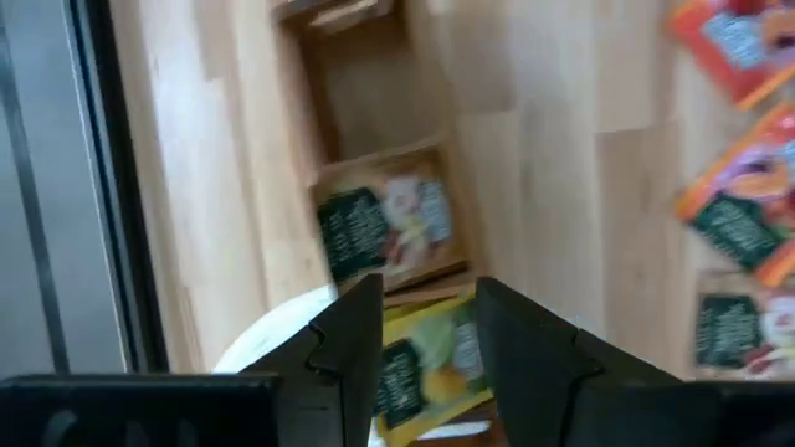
- Between the orange packet at (735,205) and the green-yellow packet at (431,383), which would max() with key set to pixel x return, the green-yellow packet at (431,383) or the orange packet at (735,205)?
(A) the green-yellow packet
(B) the orange packet
- B
- Working up from the photo's lower edge, would the green-yellow packet at (431,383) be met sooner than the orange packet at (735,205)?
(A) no
(B) yes
- B
- A vertical partition drawn in the image halfway between the orange packet at (735,205) and the green-yellow packet at (431,383) splits the picture in two. Which part holds the orange packet at (735,205): right or left?
(A) left
(B) right
- B
- If objects in the photo were listed from top to bottom, which of the orange packet at (735,205) or the green-yellow packet at (431,383) would come later?
(A) the orange packet
(B) the green-yellow packet
- B
